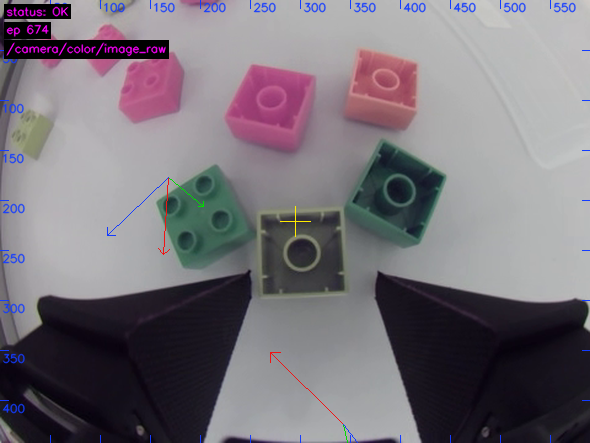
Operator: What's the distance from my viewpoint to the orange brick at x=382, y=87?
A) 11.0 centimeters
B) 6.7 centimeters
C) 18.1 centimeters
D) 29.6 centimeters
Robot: A
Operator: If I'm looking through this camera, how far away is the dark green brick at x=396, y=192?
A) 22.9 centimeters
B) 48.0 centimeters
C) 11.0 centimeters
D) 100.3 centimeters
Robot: C
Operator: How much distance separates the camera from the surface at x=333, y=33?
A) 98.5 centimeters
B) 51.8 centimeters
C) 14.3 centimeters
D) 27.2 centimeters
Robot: C
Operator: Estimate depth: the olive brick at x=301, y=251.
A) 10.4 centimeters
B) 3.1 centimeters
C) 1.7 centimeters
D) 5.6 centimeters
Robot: A
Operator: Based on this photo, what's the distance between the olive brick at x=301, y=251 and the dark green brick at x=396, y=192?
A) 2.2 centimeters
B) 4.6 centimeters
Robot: B
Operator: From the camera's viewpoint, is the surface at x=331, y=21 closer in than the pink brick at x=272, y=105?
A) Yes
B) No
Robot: B
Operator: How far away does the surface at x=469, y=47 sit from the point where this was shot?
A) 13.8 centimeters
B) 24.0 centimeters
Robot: A
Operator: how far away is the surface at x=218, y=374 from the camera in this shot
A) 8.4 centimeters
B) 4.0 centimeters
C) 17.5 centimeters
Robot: A
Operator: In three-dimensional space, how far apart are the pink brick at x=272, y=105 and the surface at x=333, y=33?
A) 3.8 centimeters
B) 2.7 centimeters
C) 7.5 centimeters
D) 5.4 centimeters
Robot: C
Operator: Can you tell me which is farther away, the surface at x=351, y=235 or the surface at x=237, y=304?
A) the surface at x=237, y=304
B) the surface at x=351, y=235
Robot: B
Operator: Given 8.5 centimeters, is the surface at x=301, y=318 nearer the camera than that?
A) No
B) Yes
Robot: A
